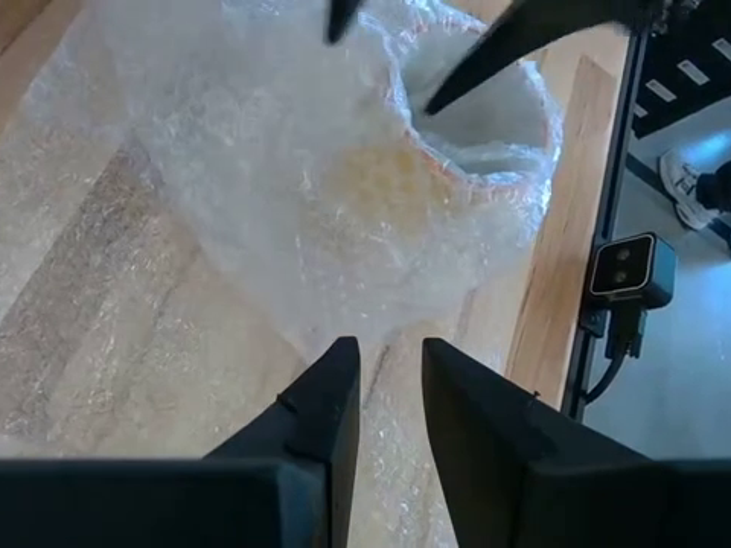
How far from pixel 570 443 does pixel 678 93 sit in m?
0.770

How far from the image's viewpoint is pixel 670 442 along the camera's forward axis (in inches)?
59.72

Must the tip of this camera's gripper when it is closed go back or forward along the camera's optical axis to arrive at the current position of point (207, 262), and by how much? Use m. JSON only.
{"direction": "forward", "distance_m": 0.152}

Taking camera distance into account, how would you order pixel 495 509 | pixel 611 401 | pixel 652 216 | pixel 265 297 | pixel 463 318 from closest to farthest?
pixel 495 509 < pixel 265 297 < pixel 463 318 < pixel 611 401 < pixel 652 216

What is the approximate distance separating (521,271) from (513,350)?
0.058 m

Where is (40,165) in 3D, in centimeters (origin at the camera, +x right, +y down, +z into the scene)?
(-16.1, -5.4, 23.7)

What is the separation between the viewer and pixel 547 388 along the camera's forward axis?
339 mm

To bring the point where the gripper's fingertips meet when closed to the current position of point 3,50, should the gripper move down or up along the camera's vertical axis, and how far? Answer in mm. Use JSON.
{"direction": "up", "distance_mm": 133}

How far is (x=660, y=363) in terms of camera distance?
5.178 ft

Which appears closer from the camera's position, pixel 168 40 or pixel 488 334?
pixel 168 40

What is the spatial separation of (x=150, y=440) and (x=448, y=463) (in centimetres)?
19.2

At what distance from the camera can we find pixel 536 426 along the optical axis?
6.6 centimetres

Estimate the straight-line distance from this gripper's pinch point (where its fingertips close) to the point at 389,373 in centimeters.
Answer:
18.6

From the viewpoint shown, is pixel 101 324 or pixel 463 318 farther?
pixel 463 318

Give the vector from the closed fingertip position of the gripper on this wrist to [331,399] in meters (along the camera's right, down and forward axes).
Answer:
(-0.012, -0.001, -0.036)

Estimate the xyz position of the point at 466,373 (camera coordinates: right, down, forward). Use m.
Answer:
(0.017, 0.017, 0.085)

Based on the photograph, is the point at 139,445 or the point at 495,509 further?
the point at 139,445

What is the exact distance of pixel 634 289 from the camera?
1.096 feet

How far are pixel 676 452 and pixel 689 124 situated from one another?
1.257m

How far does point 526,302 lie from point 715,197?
73.62 inches

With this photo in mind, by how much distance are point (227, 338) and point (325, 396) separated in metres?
0.194

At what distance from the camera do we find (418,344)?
30.4cm

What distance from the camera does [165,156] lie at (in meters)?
0.265

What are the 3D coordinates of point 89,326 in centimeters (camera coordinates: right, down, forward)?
(-13.2, 2.5, 23.0)

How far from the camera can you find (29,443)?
8.24 inches

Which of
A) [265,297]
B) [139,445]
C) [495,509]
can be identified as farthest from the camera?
[265,297]

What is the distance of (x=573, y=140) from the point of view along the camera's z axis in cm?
41.2
